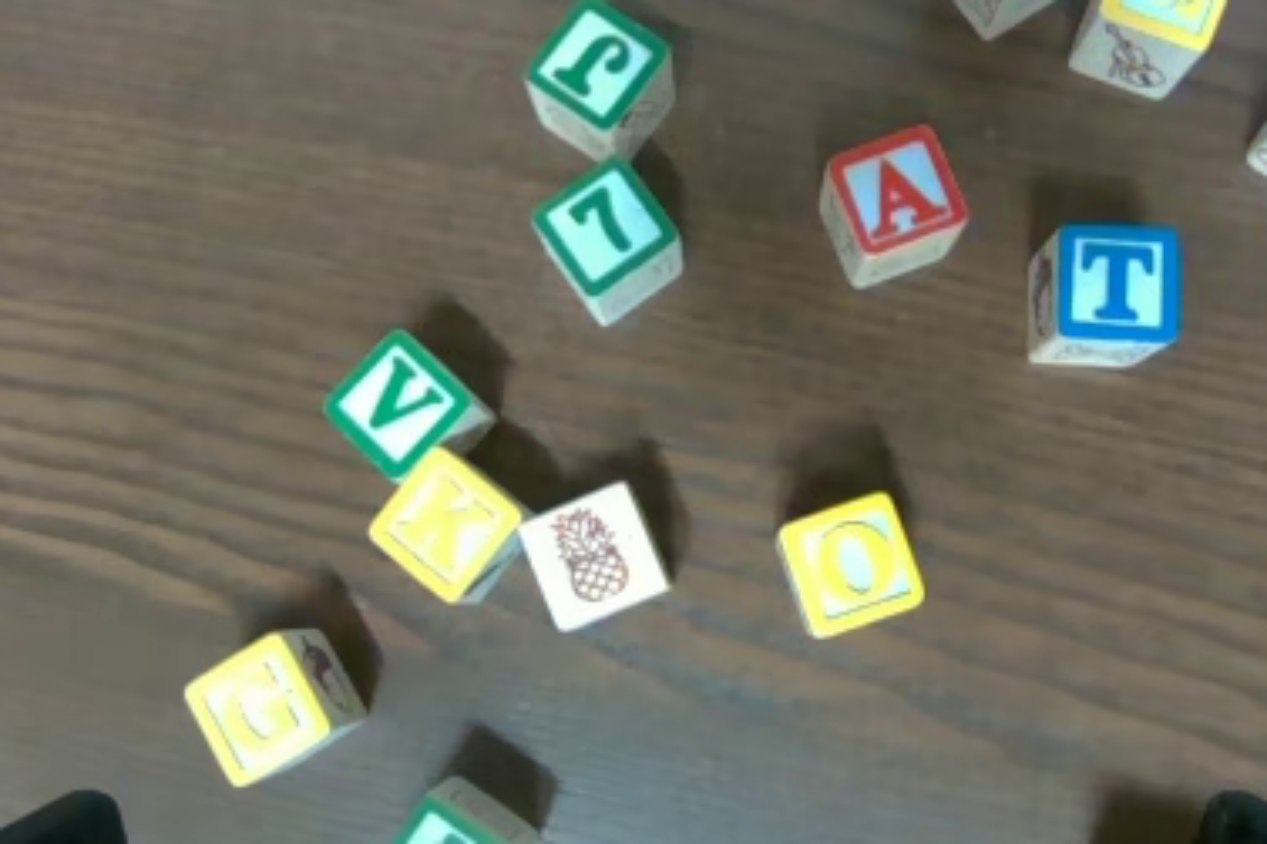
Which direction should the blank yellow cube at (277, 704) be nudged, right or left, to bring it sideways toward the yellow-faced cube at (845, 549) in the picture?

right

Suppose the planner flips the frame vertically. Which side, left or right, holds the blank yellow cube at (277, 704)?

left

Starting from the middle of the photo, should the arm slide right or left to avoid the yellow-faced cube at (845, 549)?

left

